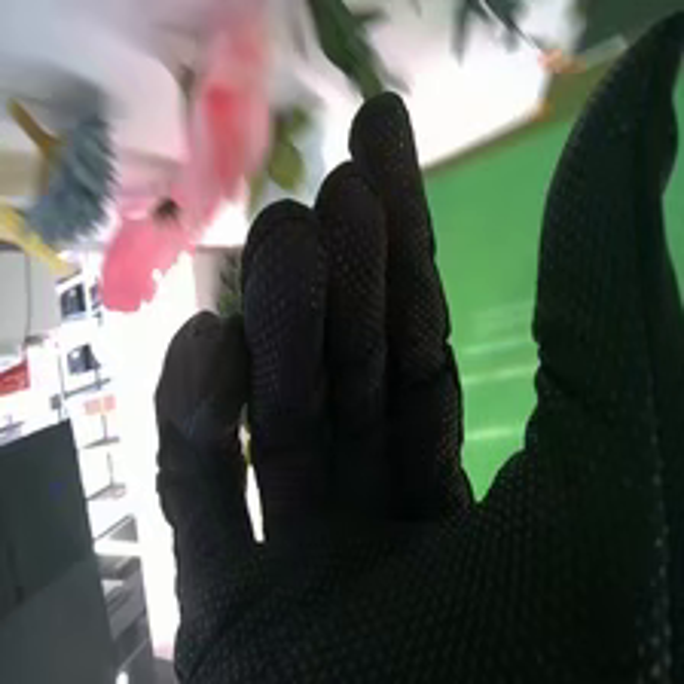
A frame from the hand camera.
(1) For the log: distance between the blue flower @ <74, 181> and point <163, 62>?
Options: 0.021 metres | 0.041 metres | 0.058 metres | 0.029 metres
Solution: 0.041 metres
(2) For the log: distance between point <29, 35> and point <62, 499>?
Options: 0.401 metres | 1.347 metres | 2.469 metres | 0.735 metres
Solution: 0.735 metres
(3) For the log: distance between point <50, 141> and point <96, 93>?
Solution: 0.019 metres
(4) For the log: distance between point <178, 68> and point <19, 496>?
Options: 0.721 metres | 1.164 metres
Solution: 0.721 metres
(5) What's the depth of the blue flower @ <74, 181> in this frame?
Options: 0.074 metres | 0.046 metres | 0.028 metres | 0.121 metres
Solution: 0.121 metres
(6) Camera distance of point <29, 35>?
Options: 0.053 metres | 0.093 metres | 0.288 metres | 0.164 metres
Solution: 0.093 metres
